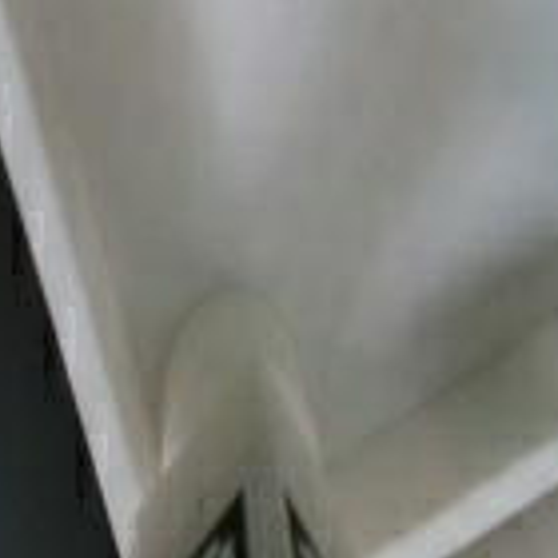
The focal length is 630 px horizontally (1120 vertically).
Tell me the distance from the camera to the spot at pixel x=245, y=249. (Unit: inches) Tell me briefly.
That's 5.7 inches.
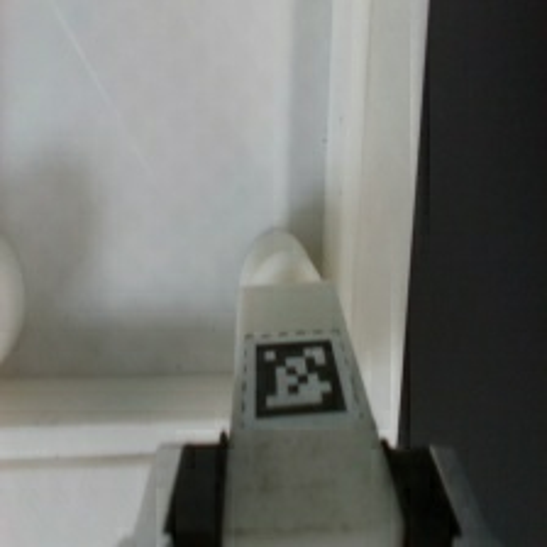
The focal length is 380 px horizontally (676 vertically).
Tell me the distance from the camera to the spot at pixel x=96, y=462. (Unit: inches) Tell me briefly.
That's 5.3 inches.
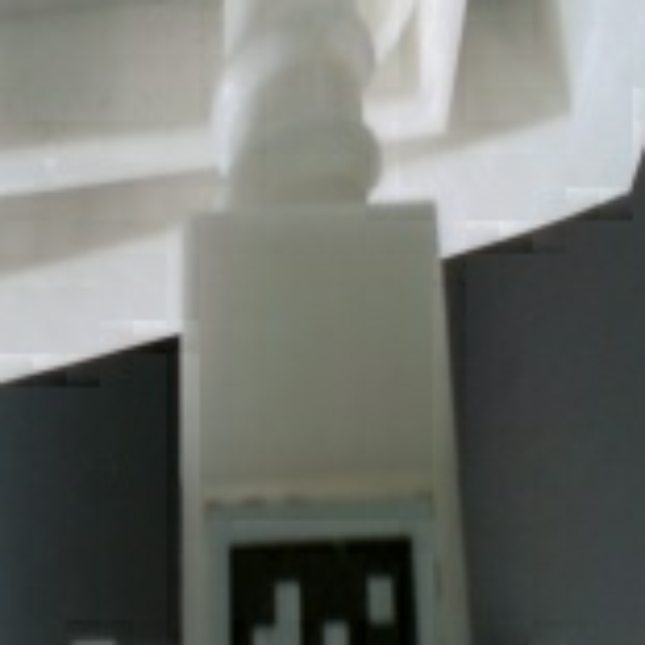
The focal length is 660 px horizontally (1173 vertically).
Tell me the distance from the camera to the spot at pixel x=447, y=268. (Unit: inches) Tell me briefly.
That's 8.3 inches.
